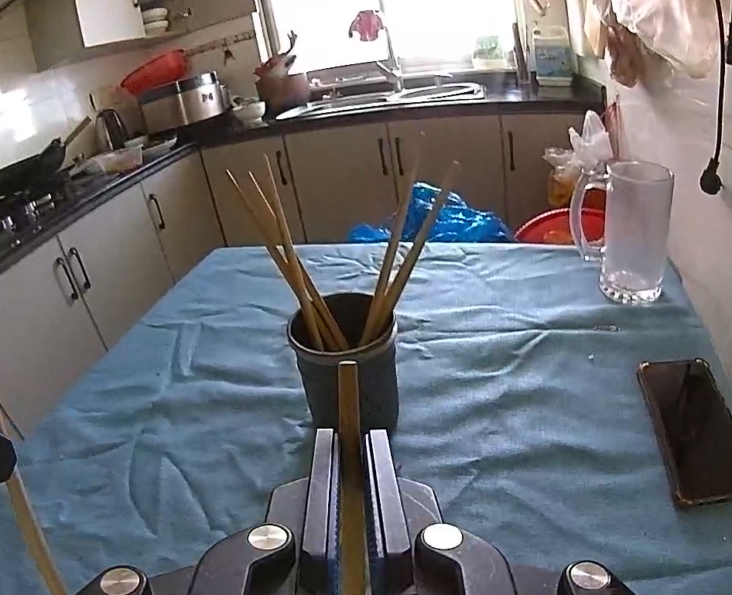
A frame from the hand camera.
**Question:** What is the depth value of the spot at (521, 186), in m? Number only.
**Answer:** 1.464

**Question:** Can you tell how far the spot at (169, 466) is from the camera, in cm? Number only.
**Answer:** 36.9

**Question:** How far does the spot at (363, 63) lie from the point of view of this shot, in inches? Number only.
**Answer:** 77.3

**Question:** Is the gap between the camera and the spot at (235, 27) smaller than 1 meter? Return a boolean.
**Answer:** false

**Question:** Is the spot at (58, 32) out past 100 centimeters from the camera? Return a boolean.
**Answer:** true

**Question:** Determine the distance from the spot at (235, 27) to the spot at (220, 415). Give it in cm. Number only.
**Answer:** 204.8

